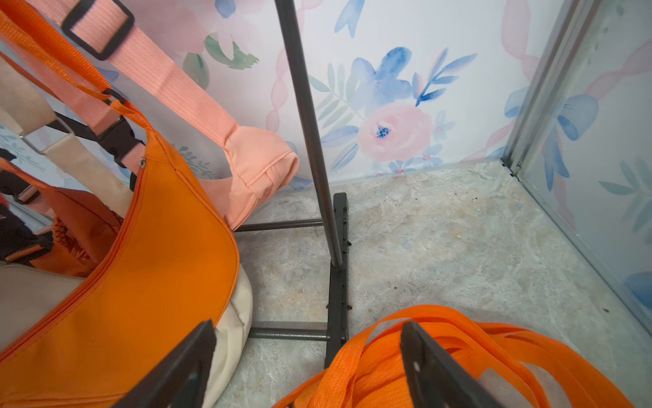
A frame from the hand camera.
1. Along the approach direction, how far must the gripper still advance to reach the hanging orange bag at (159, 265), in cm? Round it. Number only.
16
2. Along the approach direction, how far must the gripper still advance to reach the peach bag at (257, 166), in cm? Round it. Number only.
20
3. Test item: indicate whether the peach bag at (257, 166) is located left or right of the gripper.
left
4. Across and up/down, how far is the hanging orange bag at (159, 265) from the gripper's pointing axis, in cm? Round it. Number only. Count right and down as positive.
[-20, 11]
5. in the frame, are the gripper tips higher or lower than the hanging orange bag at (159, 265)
lower
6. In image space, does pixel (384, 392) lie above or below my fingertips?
below
